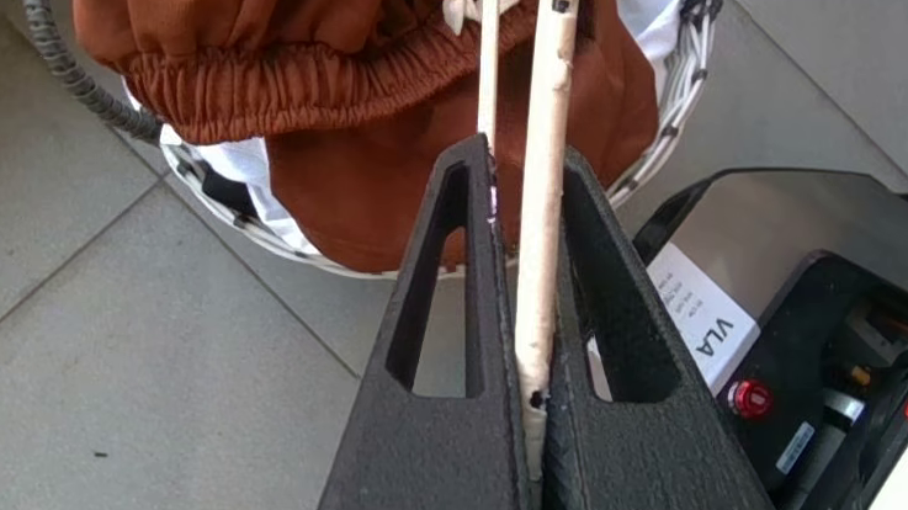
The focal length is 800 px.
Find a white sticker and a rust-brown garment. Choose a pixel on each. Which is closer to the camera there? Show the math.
White sticker: pixel (717, 329), depth: about 58.5 cm
Rust-brown garment: pixel (258, 6), depth: about 32.5 cm
Compare the depths: 32.5 < 58.5
Answer: rust-brown garment
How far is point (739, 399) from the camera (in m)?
0.578
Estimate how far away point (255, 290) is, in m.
0.781
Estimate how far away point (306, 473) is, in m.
0.761
